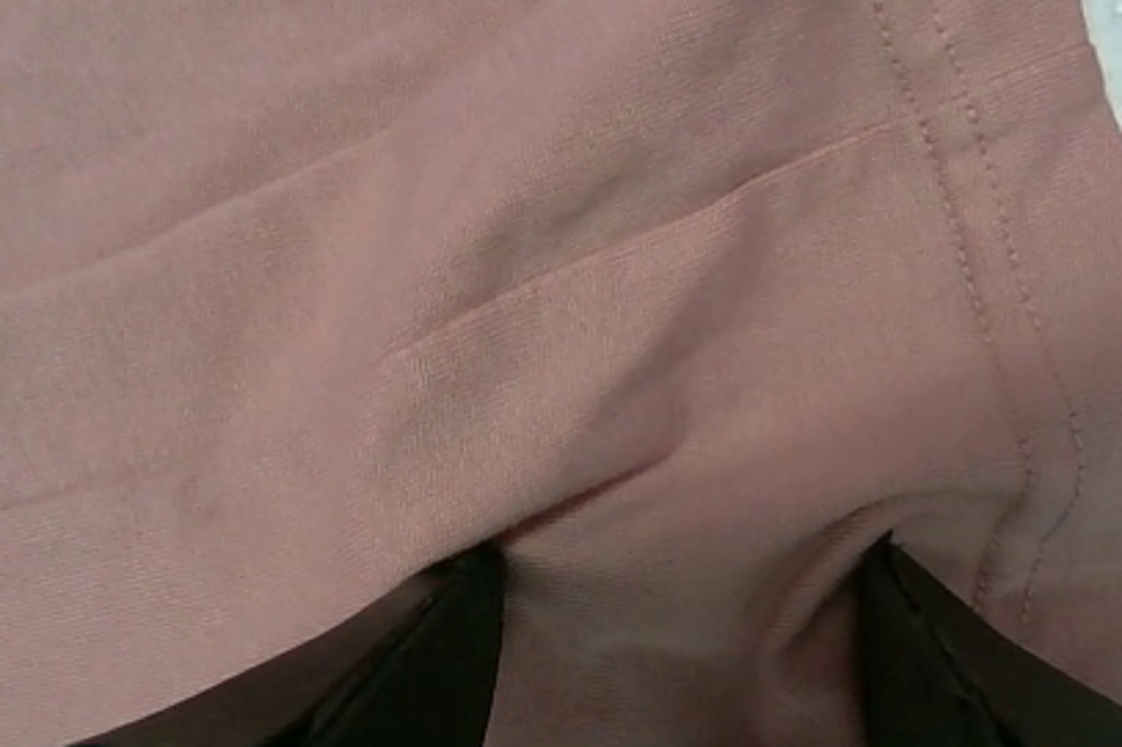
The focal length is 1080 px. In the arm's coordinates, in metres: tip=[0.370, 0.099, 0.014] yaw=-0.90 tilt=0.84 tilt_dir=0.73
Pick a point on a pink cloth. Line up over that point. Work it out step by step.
Pink cloth: pixel (373, 175)
Going straight down, the gripper lands at: (680, 572)
Offset right in the image ≈ -0.041 m
Offset up in the image ≈ 0.054 m
Image right, in the arm's axes = (cos(yaw), sin(yaw)) = (cos(-0.90), sin(-0.90)) = (0.622, -0.783)
Image up, in the arm's axes = (-sin(yaw), cos(yaw)) = (0.783, 0.622)
Move = offset right * image right + offset up * image up = -0.041 * (0.622, -0.783) + 0.054 * (0.783, 0.622) = (0.017, 0.066) m
New position = tip + move = (0.370, 0.099) + (0.017, 0.066) = (0.387, 0.165) m
Distance to move = sqrt(0.017^2 + 0.066^2) = 0.068 m
Lined up already (within 0.02 m)? 0.068 >= 0.02, so no
